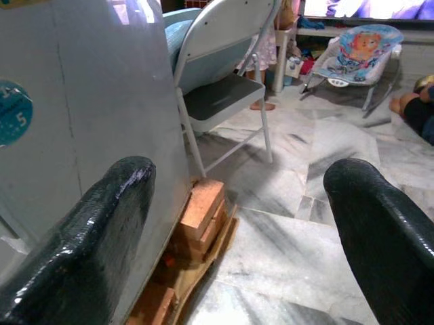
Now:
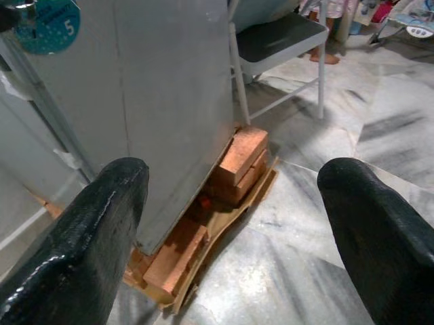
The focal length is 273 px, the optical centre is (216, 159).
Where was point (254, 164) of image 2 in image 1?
[215, 216]
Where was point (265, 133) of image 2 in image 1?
[221, 184]
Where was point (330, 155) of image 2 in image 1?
[285, 196]
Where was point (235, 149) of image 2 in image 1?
[195, 203]
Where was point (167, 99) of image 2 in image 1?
hidden
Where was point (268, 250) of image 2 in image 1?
[240, 303]
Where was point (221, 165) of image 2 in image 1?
[182, 221]
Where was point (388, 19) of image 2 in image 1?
[312, 73]
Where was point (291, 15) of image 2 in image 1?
[231, 75]
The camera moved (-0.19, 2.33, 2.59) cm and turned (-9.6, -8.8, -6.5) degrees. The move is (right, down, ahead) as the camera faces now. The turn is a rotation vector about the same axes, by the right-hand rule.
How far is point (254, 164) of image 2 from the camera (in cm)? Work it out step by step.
Match in image 1: (215, 216)
Lens distortion: small
Corrected for the turn = (215, 216) rotated by (9.6, 8.8, 6.5) degrees = (253, 172)
Shift in y = 172 - 164 = 8 px, too small to triangulate
Estimated depth: about 87.2 cm
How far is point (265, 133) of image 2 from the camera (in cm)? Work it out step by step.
Match in image 1: (221, 184)
Lens distortion: small
Corrected for the turn = (221, 184) rotated by (9.6, 8.8, 6.5) degrees = (263, 141)
Shift in y = 141 - 133 = 8 px, too small to triangulate
Estimated depth: about 87.8 cm
